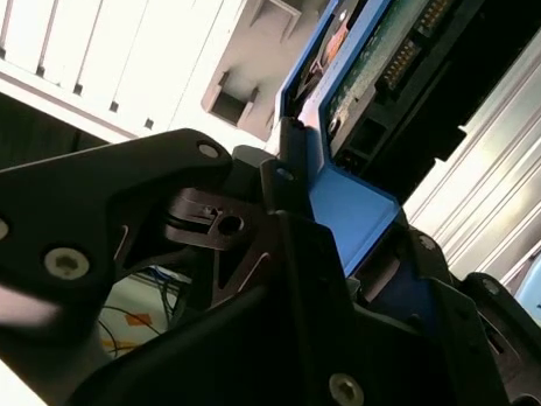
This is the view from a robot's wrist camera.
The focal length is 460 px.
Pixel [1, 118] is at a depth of 142.5 centimetres.
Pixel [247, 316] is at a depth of 8.0 centimetres.
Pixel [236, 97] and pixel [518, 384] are 41.2 centimetres apart.
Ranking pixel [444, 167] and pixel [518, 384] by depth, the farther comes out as pixel [444, 167].
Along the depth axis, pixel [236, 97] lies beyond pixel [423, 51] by 35.9 centimetres.
